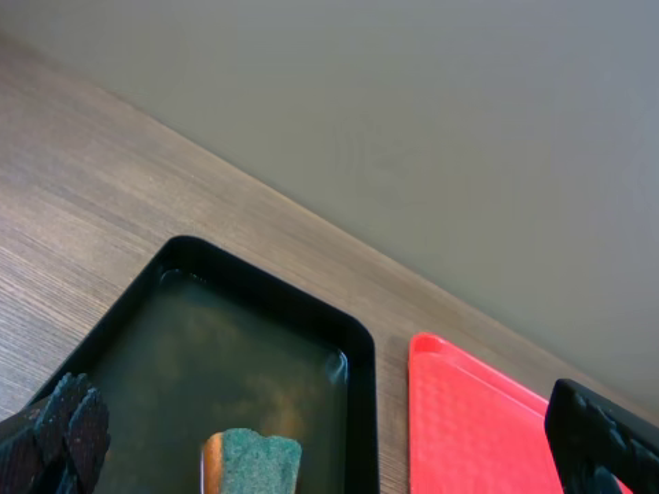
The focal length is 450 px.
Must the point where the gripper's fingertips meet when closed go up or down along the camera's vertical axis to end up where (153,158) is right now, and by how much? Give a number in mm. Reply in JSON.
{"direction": "up", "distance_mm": 135}

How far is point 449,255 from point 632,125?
27.3cm

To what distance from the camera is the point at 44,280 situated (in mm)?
295

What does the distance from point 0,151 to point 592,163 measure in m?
0.640

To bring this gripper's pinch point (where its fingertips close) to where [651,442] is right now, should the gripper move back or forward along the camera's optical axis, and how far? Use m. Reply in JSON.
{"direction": "back", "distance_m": 0.029}

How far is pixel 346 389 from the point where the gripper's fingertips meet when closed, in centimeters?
27.2

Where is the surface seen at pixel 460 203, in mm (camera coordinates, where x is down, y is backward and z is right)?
(-59, -604, 177)

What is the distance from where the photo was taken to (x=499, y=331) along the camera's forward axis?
24.73 inches

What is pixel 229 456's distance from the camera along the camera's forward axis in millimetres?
234

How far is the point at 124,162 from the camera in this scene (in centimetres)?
46.8

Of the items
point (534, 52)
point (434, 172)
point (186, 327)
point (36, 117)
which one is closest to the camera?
point (186, 327)

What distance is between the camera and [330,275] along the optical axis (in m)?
0.505

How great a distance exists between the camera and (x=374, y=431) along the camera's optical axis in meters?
0.296

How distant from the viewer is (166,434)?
9.89 inches

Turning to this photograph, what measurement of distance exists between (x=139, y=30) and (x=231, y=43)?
0.119 meters

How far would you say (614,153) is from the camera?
0.551 metres

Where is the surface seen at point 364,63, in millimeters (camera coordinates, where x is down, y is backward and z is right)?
(-223, -542, 42)

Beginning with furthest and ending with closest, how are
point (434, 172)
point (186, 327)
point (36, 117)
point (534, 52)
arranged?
point (434, 172), point (534, 52), point (36, 117), point (186, 327)

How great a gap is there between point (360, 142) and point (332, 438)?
15.24 inches

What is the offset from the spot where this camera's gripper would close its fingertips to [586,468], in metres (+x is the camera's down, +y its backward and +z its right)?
(0.007, 0.014, 0.048)

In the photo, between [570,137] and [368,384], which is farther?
[570,137]

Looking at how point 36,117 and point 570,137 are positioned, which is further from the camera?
point 570,137

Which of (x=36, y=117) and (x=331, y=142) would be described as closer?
(x=36, y=117)

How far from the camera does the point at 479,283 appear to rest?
651 mm

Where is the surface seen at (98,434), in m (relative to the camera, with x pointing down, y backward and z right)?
(0.040, -0.093, -0.049)

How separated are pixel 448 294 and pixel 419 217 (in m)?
0.119

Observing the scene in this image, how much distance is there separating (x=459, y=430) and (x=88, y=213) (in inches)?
14.57
